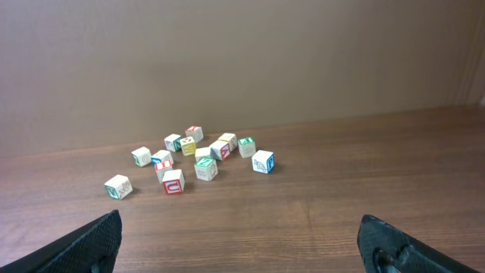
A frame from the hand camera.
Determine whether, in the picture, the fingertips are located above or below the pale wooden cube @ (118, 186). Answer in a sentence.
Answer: In the picture, the fingertips are below the pale wooden cube @ (118, 186).
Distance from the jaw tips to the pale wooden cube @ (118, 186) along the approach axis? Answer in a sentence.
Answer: In the pointing direction, the distance still to close between the jaws and the pale wooden cube @ (118, 186) is 0.283 metres.
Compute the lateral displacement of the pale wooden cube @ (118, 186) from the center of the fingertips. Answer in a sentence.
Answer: Compared with the fingertips, the pale wooden cube @ (118, 186) sits off to the side by 0.217 metres to the left.
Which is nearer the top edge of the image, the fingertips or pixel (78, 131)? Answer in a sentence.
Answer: Pixel (78, 131) is closer to the top edge than the fingertips.
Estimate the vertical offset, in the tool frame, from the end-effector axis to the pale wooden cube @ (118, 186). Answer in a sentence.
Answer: The up/down offset of the pale wooden cube @ (118, 186) from the tool axis, in the end effector's frame, is 0.191 metres down.
